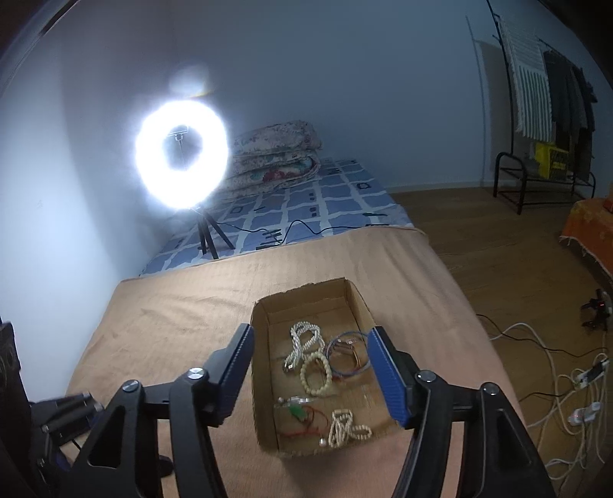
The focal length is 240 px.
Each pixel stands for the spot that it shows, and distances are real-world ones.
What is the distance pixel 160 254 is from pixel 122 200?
289 millimetres

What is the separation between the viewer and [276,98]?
4.095 ft

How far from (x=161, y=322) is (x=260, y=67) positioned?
155.5cm

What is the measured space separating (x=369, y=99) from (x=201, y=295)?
5.041 ft

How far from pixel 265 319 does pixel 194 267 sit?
1.233 ft

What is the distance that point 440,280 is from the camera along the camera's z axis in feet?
1.417

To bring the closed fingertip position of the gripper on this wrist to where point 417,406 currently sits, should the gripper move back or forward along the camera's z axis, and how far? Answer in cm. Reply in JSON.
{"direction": "back", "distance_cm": 6.3}

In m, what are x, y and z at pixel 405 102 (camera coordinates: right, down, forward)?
(0.679, -1.132, 1.243)

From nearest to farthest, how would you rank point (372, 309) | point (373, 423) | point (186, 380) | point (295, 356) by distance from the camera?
point (186, 380) < point (373, 423) < point (295, 356) < point (372, 309)

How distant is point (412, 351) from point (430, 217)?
1218 millimetres

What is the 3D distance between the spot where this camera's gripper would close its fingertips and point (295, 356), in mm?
239

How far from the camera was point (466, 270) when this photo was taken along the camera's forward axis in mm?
883

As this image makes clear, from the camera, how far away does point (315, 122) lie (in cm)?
135.8

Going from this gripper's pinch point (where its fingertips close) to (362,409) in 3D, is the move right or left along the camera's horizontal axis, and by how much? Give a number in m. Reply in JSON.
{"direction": "right", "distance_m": 0.070}

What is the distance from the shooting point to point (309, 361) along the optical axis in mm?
336

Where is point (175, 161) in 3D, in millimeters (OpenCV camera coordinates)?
(-374, -297, 542)

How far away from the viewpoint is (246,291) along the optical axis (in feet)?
1.723

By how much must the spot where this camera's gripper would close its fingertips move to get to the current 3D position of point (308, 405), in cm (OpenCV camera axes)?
(0.0, 15.3, 15.4)

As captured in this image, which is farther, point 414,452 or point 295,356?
point 295,356

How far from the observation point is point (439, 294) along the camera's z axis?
402mm

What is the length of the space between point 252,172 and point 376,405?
1134mm

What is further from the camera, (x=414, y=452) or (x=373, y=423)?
(x=373, y=423)

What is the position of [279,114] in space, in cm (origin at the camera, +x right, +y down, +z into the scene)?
(-18.8, -99.9, 131.9)

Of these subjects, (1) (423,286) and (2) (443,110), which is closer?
(1) (423,286)

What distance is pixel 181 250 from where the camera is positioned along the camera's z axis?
82.9 cm

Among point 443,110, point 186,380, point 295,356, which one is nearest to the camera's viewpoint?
point 186,380

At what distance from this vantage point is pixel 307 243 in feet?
2.074
